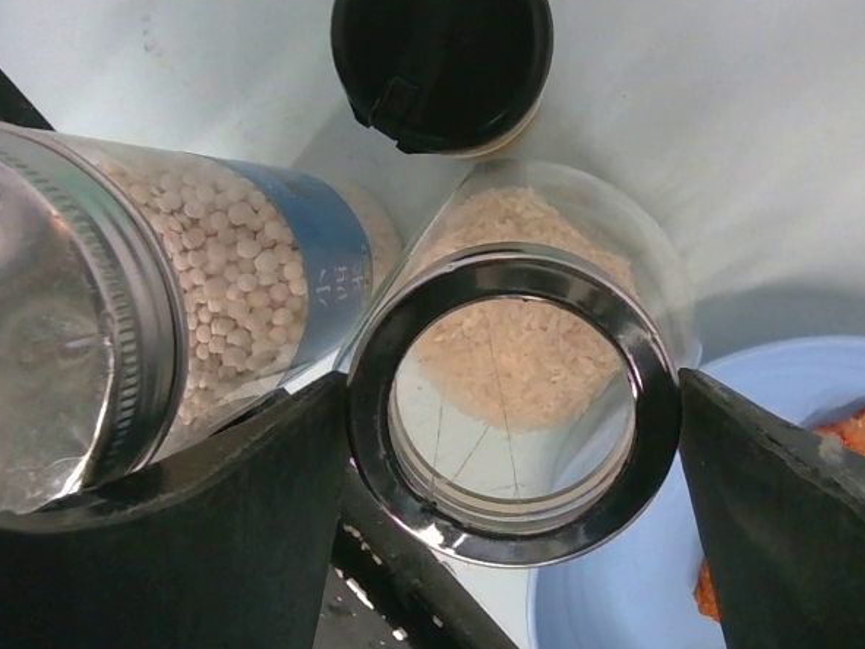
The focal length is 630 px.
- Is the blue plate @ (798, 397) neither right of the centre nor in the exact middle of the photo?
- No.
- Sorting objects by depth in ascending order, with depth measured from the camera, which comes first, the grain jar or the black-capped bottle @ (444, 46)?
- The black-capped bottle.
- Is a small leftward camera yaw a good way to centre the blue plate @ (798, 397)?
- No.
